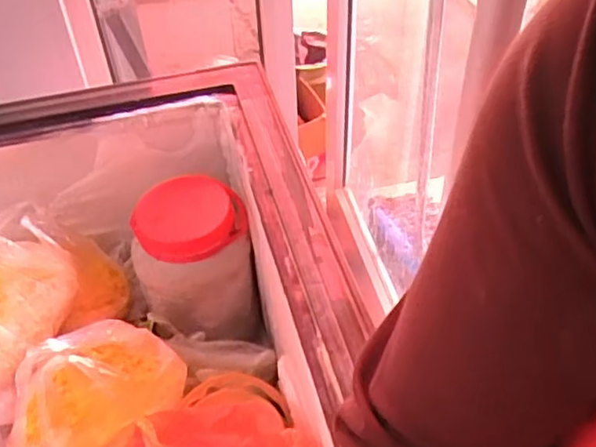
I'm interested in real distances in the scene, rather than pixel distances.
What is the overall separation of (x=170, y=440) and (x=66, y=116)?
48.1 cm

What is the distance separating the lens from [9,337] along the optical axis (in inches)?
32.99

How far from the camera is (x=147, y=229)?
2.836ft

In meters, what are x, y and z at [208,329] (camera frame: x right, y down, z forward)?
(-0.139, 0.164, 0.958)

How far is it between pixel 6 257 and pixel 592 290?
0.763 m

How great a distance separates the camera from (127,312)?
1002 millimetres

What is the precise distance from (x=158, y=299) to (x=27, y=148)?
0.287 m

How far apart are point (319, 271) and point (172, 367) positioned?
346 mm

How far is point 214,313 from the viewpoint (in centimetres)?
93.6

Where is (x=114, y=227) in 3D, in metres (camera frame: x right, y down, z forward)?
(-0.303, 0.007, 1.024)

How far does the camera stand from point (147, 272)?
2.914 ft

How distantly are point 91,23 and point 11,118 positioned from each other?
0.319 metres

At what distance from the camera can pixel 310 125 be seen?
1.949 meters

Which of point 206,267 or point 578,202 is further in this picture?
point 206,267

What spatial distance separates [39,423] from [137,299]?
0.282m

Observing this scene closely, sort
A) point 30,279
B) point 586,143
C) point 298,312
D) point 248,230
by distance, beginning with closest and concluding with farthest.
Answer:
1. point 586,143
2. point 298,312
3. point 30,279
4. point 248,230

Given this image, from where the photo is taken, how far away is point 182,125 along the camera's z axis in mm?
943

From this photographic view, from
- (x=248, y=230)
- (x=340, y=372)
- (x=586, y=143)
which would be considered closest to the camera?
(x=586, y=143)

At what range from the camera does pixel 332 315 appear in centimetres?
62.1

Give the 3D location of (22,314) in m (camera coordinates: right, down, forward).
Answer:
(-0.377, 0.124, 0.843)

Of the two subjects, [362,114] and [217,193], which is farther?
[362,114]

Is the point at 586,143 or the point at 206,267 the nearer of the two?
the point at 586,143

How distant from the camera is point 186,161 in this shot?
100.0 centimetres
